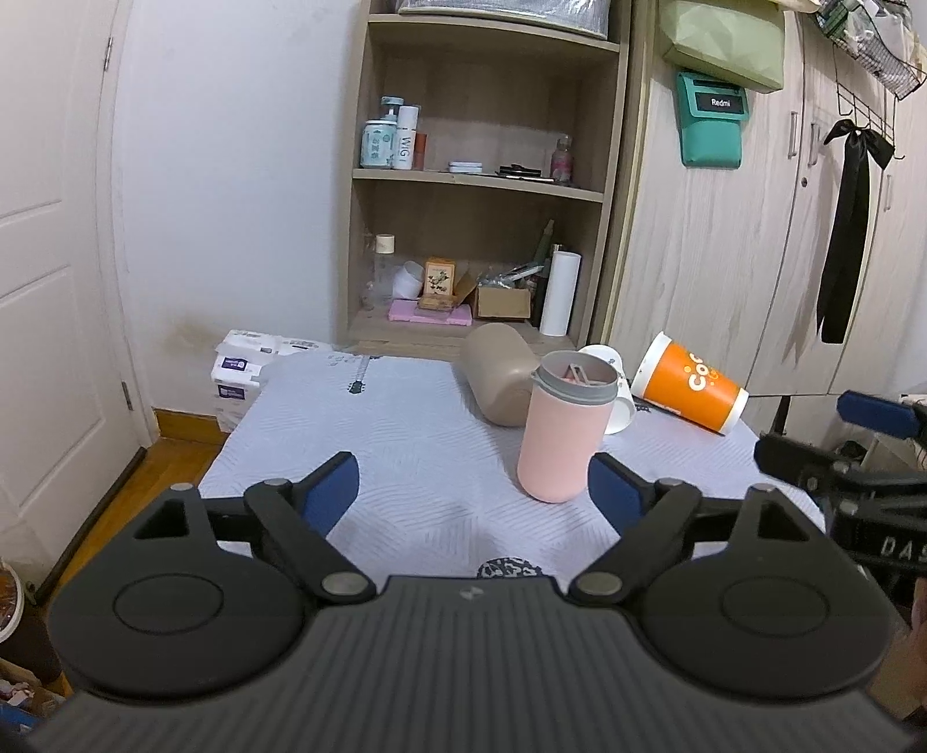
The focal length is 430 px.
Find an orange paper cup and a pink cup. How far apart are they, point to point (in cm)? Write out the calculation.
Orange paper cup: pixel (674, 380), depth ~ 45.7 cm
Pink cup: pixel (568, 411), depth ~ 29.0 cm
Difference in the image plane ~ 16.8 cm
Depth difference = 45.7 - 29.0 = 16.7 cm
Distance = sqrt(difference in the image plane**2 + depth difference**2) = sqrt(16.8**2 + 16.7**2) = 23.7 cm
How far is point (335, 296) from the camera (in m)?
1.14
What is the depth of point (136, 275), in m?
1.02
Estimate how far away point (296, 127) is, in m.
0.93
